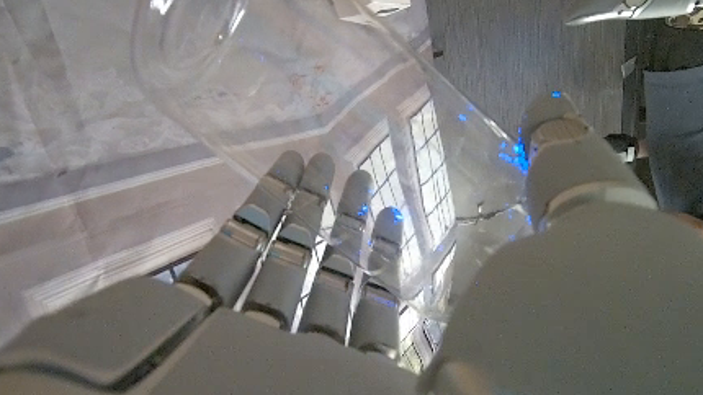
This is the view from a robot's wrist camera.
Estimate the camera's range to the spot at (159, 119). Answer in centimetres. Depth: 42.1 centimetres.
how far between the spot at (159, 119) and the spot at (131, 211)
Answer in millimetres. Best guess: 102 millimetres.
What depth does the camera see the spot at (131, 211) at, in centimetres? Somewhere near 38.8 centimetres.
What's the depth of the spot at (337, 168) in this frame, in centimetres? Close to 14.4 centimetres.
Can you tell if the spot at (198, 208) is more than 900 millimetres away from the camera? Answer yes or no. No.
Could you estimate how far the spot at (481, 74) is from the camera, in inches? Depth: 76.6 inches.
